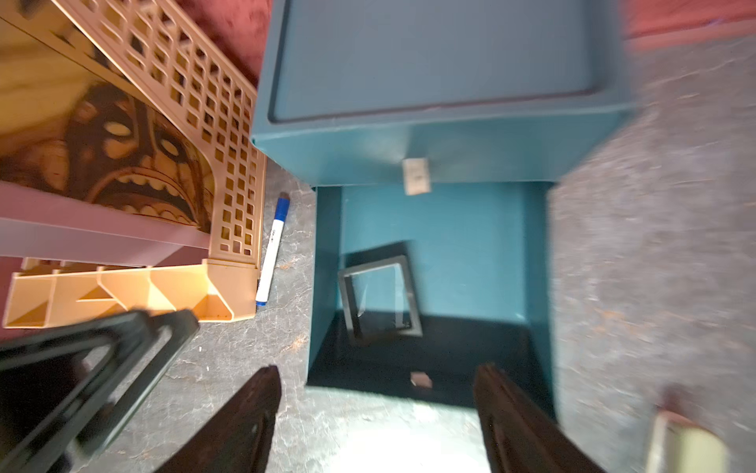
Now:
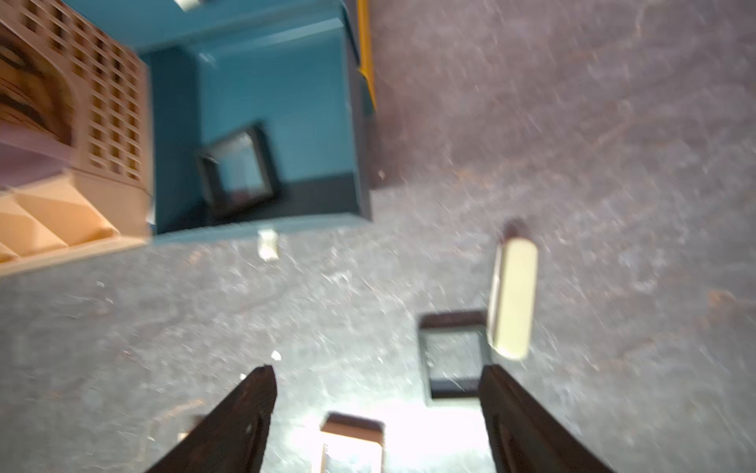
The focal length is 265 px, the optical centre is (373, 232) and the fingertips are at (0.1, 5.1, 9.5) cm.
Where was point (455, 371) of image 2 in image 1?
out of view
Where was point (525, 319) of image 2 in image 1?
out of view
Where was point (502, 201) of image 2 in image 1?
[660, 359]
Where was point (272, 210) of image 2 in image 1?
[415, 345]
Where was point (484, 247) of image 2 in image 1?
[636, 410]
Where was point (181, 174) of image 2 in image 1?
[325, 290]
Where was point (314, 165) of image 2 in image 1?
[465, 303]
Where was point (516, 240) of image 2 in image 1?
[695, 430]
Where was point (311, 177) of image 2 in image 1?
[461, 316]
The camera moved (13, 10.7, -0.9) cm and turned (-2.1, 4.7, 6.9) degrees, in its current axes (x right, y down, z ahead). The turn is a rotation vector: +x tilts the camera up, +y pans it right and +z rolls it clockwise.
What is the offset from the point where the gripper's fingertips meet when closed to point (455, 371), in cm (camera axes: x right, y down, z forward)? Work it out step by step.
Match in image 1: out of view, so can't triangulate
Estimated depth ≈ 28.2 cm
Right of the camera ≈ 8.8 cm
Down from the camera ≈ 13.9 cm
From the fingertips = (right, down, depth) - fingertips = (8.8, 13.9, 28.2) - (0.1, 5.1, 9.5) = (8.7, 8.8, 18.7) cm
Is that point where the fingertips would close? no
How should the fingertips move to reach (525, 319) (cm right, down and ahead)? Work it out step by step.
Match in image 1: out of view, so can't triangulate
Estimated depth ≈ 24.0 cm
Right of the camera ≈ 13.9 cm
Down from the camera ≈ 7.4 cm
From the fingertips = (right, down, depth) - fingertips = (13.9, 7.4, 24.0) - (0.1, 5.1, 9.5) = (13.8, 2.3, 14.5) cm
Is that point where the fingertips would close? no
